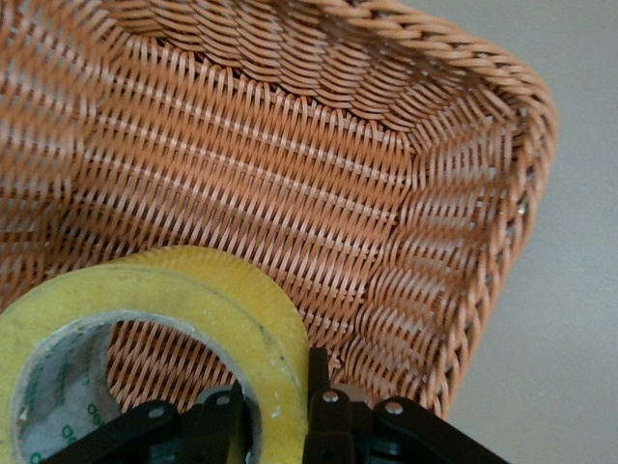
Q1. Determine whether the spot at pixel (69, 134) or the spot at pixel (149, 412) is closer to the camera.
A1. spot at pixel (149, 412)

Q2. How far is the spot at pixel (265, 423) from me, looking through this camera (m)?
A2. 0.113

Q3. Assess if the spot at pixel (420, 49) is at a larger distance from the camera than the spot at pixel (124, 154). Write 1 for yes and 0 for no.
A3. 0

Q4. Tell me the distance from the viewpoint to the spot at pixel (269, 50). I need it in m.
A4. 0.182

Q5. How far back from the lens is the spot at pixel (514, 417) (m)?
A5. 0.242

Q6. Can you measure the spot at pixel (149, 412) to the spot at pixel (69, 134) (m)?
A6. 0.153

